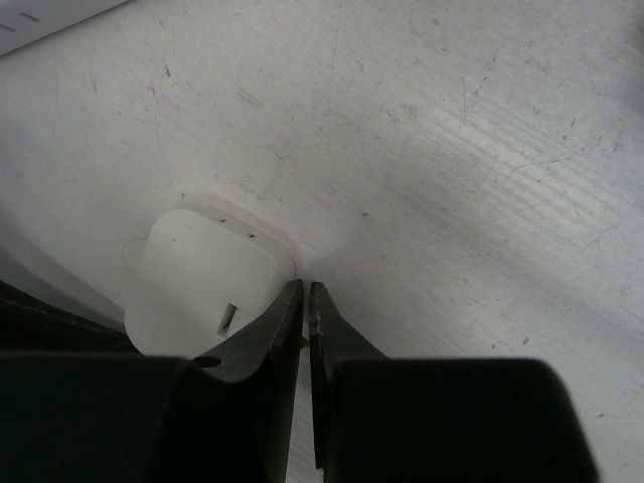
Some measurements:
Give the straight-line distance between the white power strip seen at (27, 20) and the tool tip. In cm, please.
The separation between the fingertips and the white power strip seen at (27, 20) measures 14.9 cm.
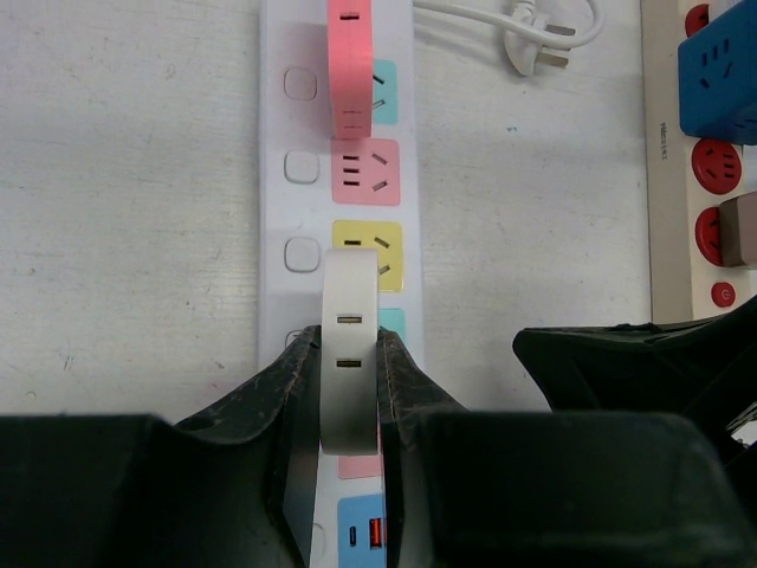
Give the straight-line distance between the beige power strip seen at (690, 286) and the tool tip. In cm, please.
The separation between the fingertips and the beige power strip seen at (690, 286) measures 22.9 cm.
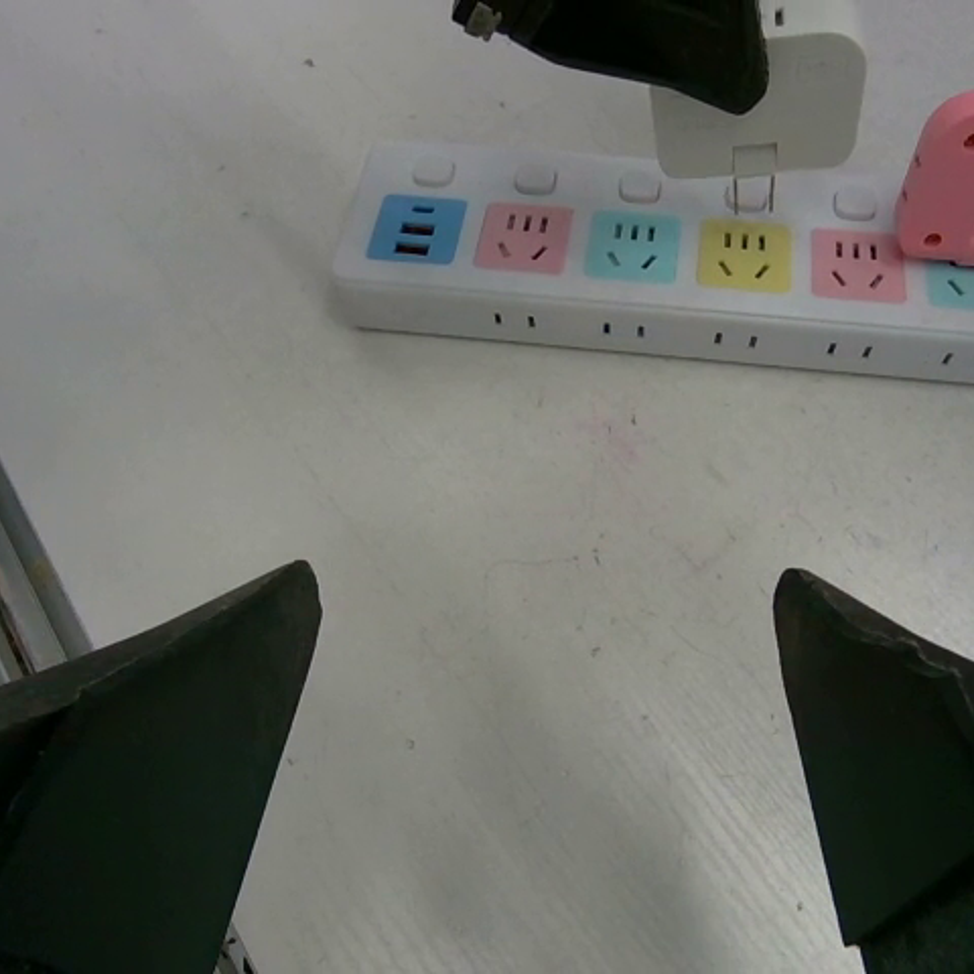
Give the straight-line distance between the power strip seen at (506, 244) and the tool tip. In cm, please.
The separation between the fingertips and the power strip measures 19.3 cm.
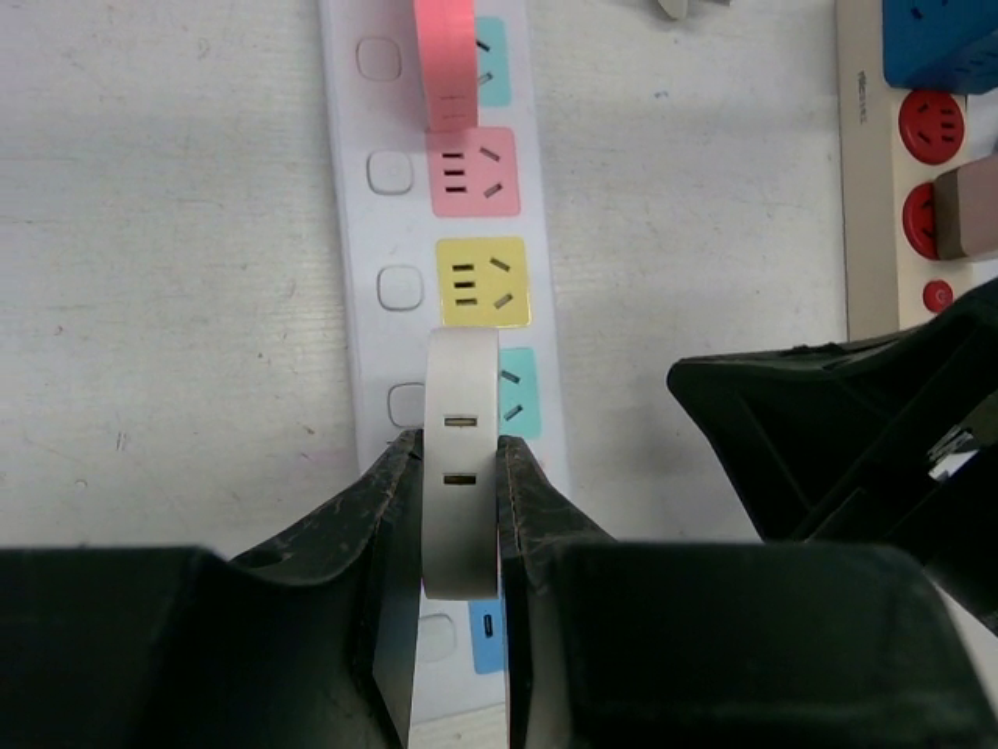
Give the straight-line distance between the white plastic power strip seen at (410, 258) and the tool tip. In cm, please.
The separation between the fingertips and the white plastic power strip seen at (410, 258) measures 9.7 cm.
